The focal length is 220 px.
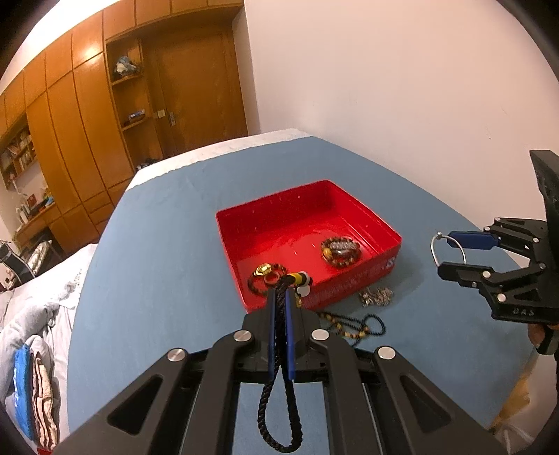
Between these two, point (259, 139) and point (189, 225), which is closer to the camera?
point (189, 225)

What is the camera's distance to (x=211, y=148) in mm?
1028

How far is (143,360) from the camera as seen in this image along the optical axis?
23.5 cm

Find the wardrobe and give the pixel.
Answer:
(83, 55)

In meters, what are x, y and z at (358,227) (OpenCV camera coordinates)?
(0.156, -0.020, 0.400)

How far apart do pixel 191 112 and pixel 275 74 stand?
130.3 cm

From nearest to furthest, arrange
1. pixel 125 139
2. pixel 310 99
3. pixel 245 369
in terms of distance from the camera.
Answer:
pixel 245 369
pixel 310 99
pixel 125 139

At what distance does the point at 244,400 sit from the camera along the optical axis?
0.198 meters

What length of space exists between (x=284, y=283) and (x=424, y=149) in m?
0.679

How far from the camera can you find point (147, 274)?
372 millimetres

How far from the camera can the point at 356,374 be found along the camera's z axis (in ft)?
0.175

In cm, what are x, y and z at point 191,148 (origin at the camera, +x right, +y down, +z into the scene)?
(-105.0, -108.2, 227.9)

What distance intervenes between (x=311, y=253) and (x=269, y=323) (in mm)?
296

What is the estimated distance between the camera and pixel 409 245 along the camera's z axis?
36.1 cm

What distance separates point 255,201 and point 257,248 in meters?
0.091

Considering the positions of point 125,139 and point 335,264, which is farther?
point 125,139

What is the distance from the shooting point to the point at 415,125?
51.1cm

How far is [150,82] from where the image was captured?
157.2cm
